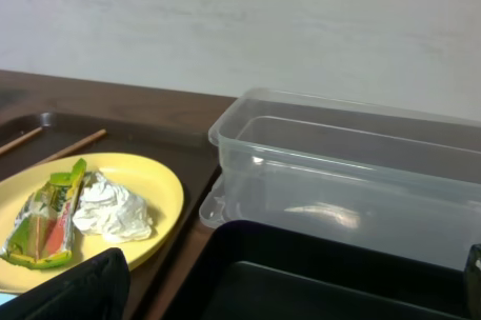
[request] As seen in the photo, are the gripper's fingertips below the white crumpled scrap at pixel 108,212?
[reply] Yes.
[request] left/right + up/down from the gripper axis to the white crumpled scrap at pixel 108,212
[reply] Left 155 millimeters, down 96 millimeters.
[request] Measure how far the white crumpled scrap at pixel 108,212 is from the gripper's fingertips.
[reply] Approx. 249 millimeters.
